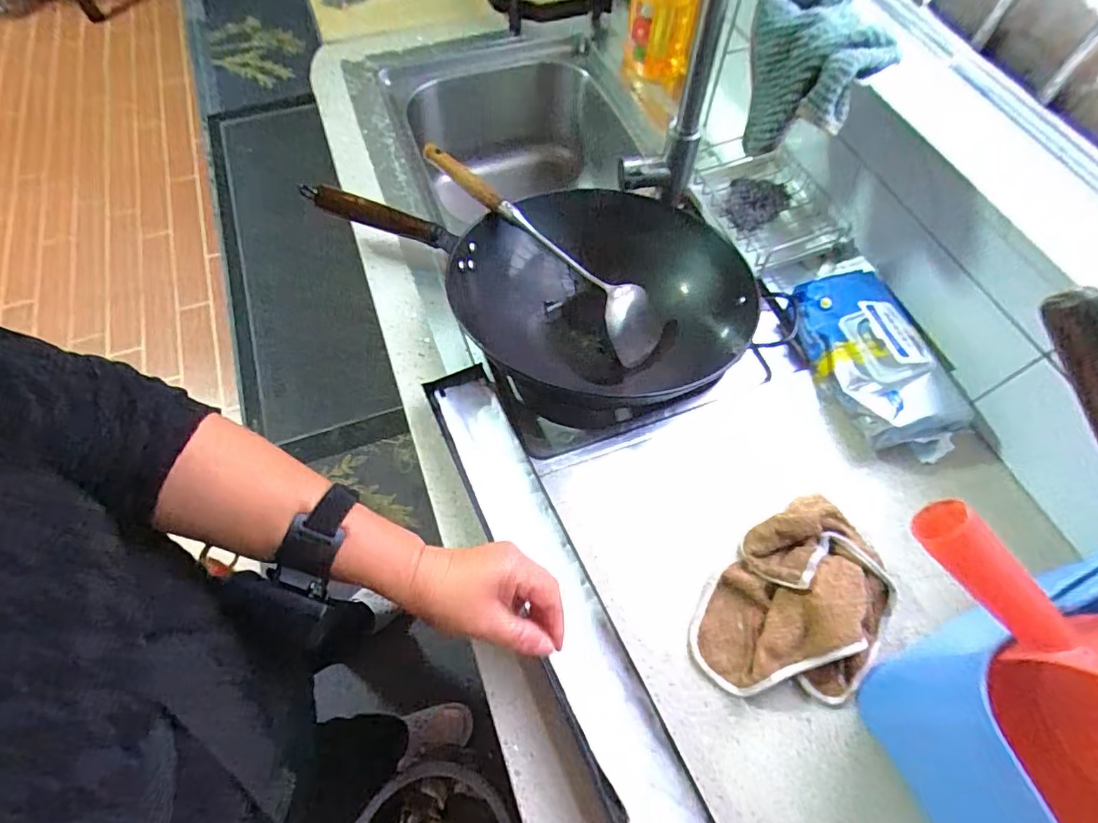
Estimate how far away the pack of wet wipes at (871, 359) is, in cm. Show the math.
Opposite edges: (814, 279), (938, 460)
True size ≈ 25.4 cm
Size in pixels = √((938 − 814)² + (460 − 279)²) = 219 px
Focal length ≈ 530 px
Distance = focal length × true size ÷ size in pixels = 530 × 25.4 ÷ 219 = 61.5 cm
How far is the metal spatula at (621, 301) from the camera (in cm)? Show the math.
Opposite edges: (430, 143), (641, 364)
True size ≈ 40.3 cm
Size in pixels = √((641 − 430)² + (364 − 143)²) = 306 px
Distance = focal length × true size ÷ size in pixels = 530 × 40.3 ÷ 306 = 69.8 cm
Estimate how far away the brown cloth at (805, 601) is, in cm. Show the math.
Opposite edges: (852, 524), (724, 691)
True size ≈ 19.0 cm
Size in pixels = √((852 − 724)² + (691 − 524)²) = 210 px
Distance = focal length × true size ÷ size in pixels = 530 × 19.0 ÷ 210 = 48.0 cm
